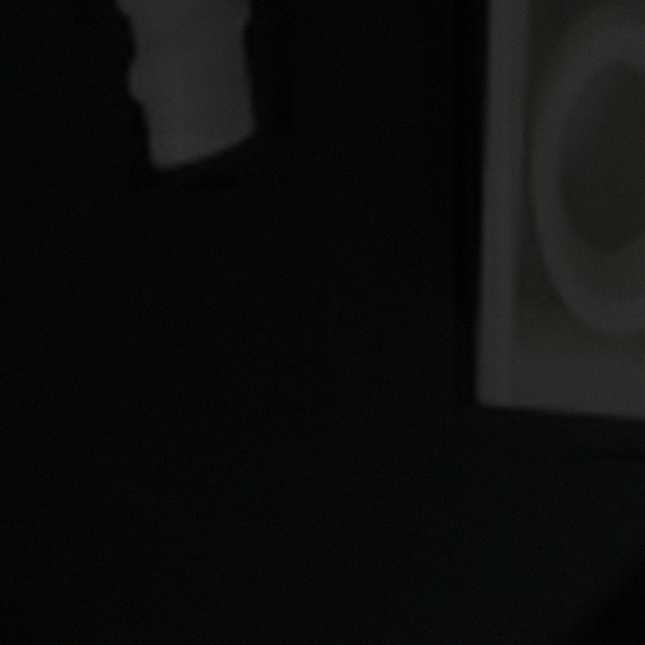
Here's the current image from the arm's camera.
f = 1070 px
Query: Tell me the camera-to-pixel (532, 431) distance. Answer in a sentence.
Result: Along the camera's viewing axis, pixel (532, 431) is 23.3 centimetres out.
